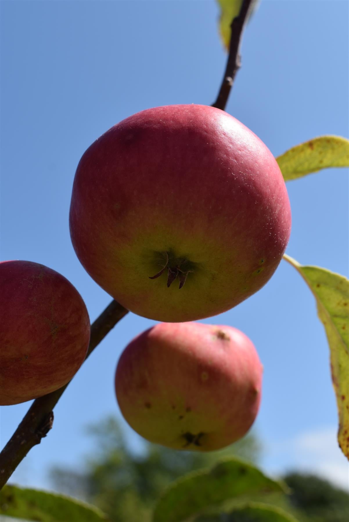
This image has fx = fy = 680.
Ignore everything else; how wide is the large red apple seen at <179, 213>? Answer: about 2.7 inches
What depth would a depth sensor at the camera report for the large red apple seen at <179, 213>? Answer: about 8.0 inches
